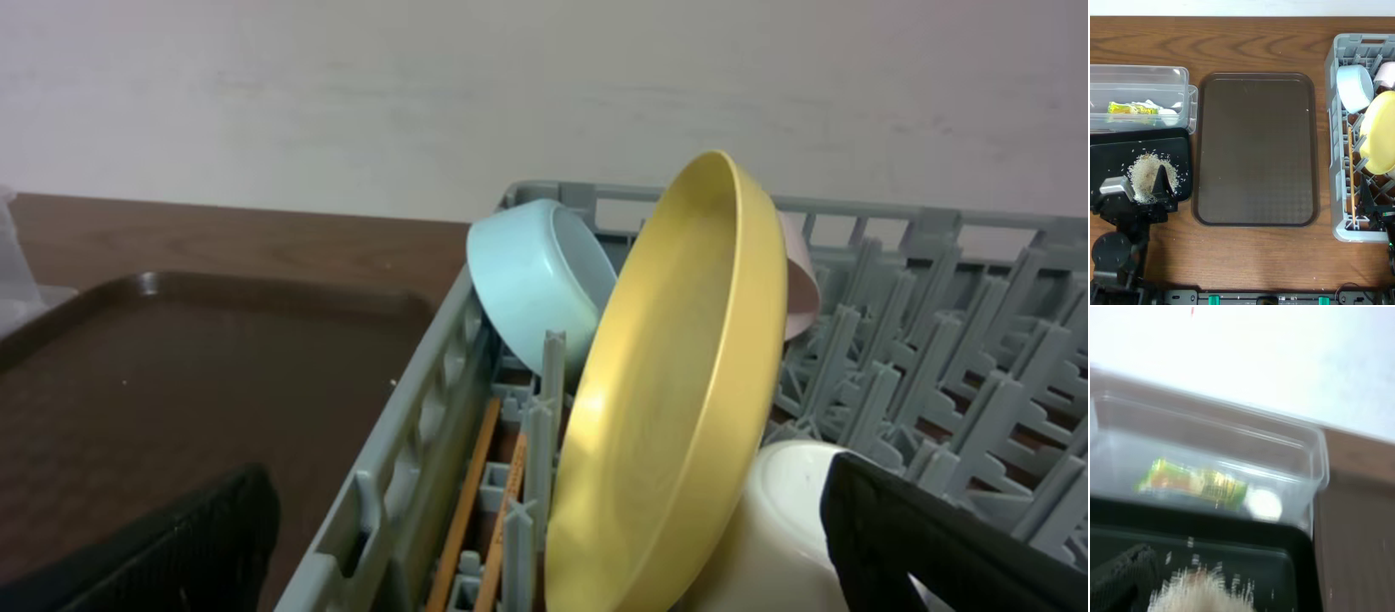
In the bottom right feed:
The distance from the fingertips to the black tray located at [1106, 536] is 26.6 centimeters.
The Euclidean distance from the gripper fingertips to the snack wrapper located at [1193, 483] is 27.0 centimeters.
